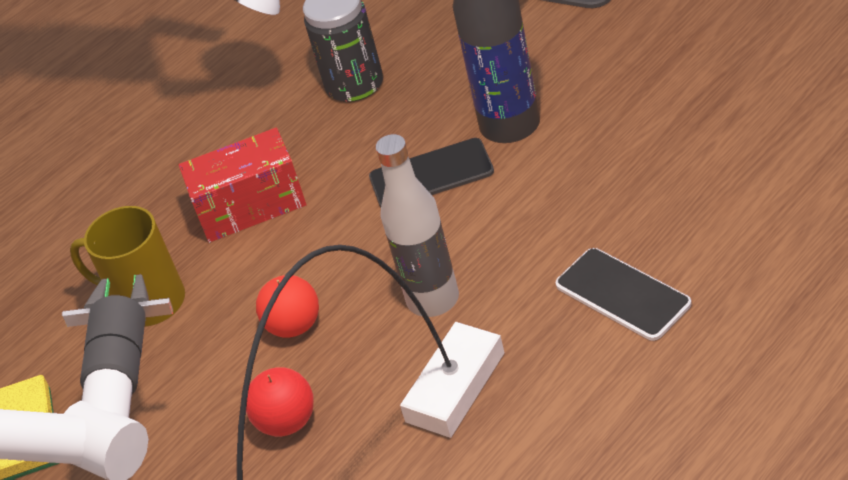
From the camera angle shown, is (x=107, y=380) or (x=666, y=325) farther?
(x=666, y=325)

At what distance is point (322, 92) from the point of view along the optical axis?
2.018 m

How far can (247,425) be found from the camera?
165.2cm

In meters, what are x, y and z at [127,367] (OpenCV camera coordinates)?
(-0.284, 0.122, 1.492)

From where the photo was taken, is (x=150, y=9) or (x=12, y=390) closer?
(x=12, y=390)

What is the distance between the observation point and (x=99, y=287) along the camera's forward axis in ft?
5.223

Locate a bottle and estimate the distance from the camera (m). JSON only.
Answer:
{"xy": [415, 232], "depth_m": 1.618}

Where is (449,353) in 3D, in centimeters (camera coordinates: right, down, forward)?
(2.7, 11.8, 162.6)

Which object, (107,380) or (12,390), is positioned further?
(12,390)

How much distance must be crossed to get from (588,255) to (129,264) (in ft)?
1.658

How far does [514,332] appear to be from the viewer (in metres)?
1.672

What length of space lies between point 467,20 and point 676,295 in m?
0.391

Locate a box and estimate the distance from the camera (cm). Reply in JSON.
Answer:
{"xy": [242, 184], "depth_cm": 181.9}

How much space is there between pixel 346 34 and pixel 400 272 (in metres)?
0.380

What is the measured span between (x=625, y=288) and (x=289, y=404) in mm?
382

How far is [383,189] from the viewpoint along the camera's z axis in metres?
1.856

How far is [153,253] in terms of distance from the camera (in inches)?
67.98

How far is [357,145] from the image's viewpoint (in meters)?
1.933

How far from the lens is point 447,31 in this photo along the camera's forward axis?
2.058m
